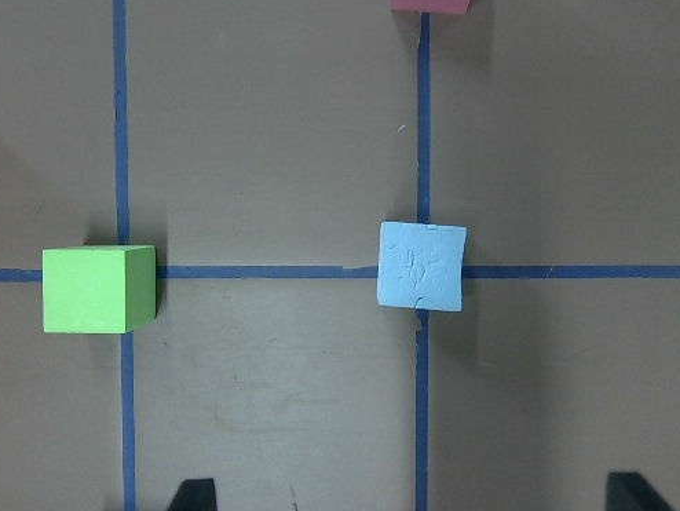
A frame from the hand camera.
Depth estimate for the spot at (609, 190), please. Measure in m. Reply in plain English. Seen from the camera, the spot at (609, 190) lies at a depth of 0.491 metres.
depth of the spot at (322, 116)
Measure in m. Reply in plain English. The estimated depth of the spot at (322, 116) from the camera is 0.503 metres.
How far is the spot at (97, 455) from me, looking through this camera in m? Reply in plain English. The spot at (97, 455) appears at a camera distance of 0.527 metres.
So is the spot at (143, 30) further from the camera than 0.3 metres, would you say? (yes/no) yes
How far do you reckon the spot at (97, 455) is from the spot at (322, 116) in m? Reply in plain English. Measured point to point, the spot at (97, 455) and the spot at (322, 116) are 0.331 metres apart.
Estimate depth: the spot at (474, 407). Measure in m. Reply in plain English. The camera is separated from the spot at (474, 407) by 0.506 metres.
